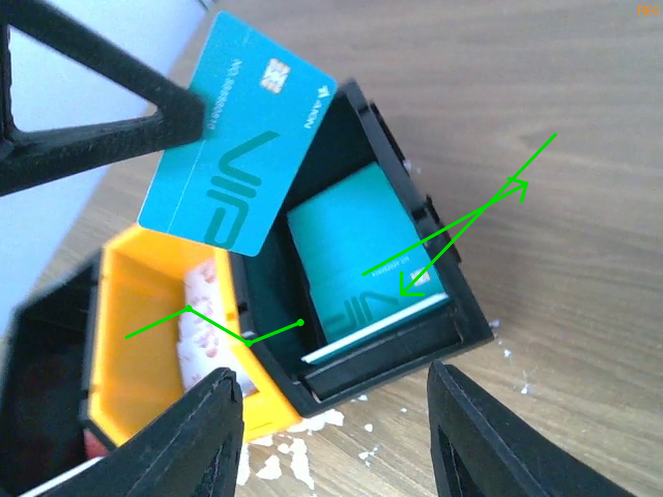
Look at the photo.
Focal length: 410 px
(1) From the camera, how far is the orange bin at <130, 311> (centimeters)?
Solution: 30.8
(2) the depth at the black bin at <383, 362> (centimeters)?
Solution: 21.6
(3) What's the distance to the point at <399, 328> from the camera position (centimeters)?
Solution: 20.4
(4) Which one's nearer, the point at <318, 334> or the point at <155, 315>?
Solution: point at <318, 334>
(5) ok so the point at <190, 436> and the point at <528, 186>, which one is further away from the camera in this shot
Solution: point at <528, 186>
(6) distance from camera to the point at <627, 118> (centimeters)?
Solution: 25.2
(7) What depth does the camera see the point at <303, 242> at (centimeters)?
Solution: 31.5
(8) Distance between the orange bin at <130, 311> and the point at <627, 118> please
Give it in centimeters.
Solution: 36.8
